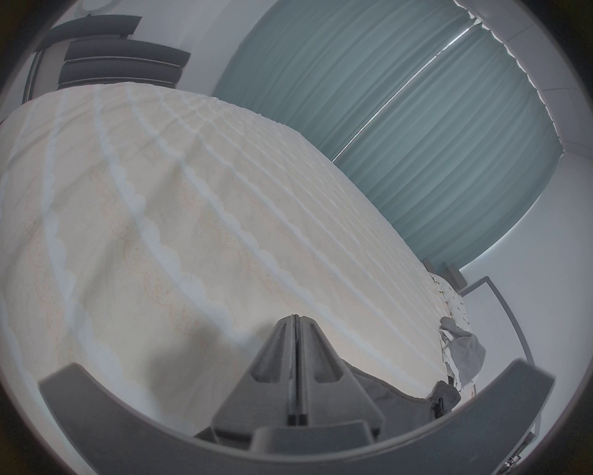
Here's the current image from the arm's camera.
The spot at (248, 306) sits 123 millimeters from the camera.
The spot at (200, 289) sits 107 millimeters from the camera.
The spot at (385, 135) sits 1078 millimeters from the camera.
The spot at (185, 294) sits 97 millimeters from the camera.
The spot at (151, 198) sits 115 millimeters from the camera.
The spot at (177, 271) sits 102 millimeters from the camera.
